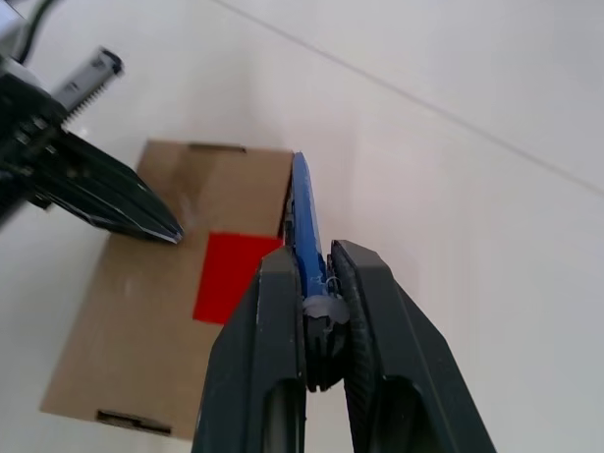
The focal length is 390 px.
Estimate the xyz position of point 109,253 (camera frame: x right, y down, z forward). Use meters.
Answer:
(-0.094, 0.013, 0.187)

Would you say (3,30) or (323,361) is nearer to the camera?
(323,361)

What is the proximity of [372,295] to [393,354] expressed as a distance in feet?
0.042

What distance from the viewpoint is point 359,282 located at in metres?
0.074

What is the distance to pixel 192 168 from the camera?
208 millimetres

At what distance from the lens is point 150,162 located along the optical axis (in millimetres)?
212

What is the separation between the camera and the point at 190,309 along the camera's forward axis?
171 mm

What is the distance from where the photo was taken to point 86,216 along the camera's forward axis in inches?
6.95

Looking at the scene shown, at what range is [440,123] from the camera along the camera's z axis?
0.292m

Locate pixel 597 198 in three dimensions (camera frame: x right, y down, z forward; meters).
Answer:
(0.193, -0.019, 0.253)

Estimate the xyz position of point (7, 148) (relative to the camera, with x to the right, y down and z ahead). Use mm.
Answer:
(-124, -33, 160)

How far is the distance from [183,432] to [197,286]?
0.194 ft

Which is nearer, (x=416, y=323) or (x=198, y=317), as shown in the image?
(x=416, y=323)

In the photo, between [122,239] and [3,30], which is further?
[122,239]

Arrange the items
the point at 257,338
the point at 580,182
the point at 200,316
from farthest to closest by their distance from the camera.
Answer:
the point at 580,182 → the point at 200,316 → the point at 257,338

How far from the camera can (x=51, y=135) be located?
6.78 inches

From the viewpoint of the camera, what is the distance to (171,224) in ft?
0.593

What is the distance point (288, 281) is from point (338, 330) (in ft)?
0.042

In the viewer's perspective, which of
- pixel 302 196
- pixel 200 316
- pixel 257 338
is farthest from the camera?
pixel 200 316

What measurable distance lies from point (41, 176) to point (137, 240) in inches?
2.01

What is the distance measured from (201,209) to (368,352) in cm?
14.8

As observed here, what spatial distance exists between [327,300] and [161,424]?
0.391 feet

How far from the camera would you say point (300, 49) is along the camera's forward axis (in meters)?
0.345
